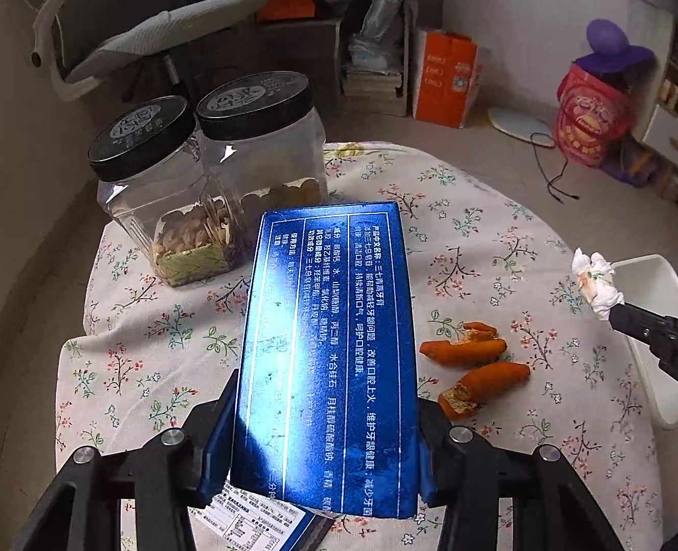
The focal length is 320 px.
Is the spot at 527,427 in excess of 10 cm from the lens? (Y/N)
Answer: Y
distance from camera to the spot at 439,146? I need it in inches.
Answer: 34.6 in
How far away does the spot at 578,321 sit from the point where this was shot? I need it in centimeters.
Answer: 25.1 cm
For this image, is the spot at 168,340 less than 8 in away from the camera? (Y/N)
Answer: N
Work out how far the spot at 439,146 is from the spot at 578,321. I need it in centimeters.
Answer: 76.8 cm
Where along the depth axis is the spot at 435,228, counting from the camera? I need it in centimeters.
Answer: 32.3 cm
